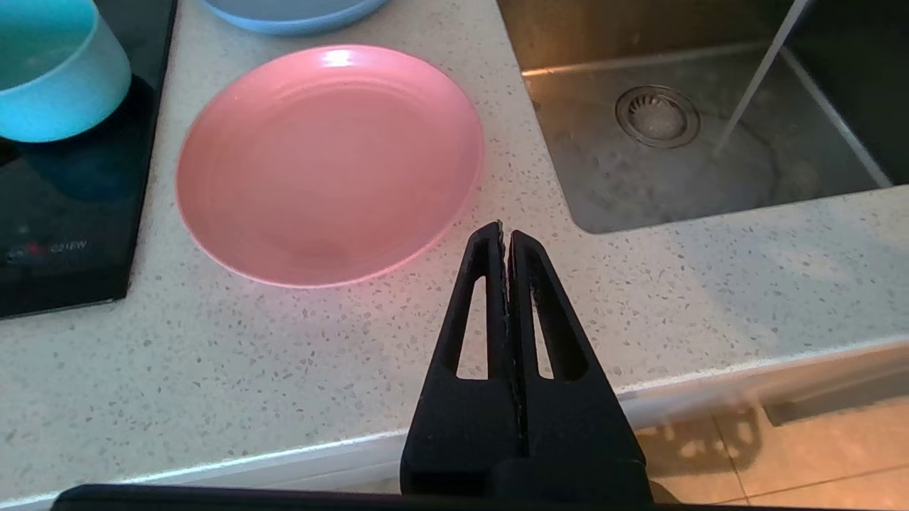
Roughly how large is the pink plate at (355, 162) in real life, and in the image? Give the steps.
Physical size ≈ 20.7 cm
Endpoints: (175, 184), (483, 147)
Apparent size = sqrt((483 - 175)^2 + (184 - 147)^2) = 310 px
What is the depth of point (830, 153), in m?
0.576
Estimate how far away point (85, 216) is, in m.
0.319
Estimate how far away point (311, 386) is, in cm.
26.7
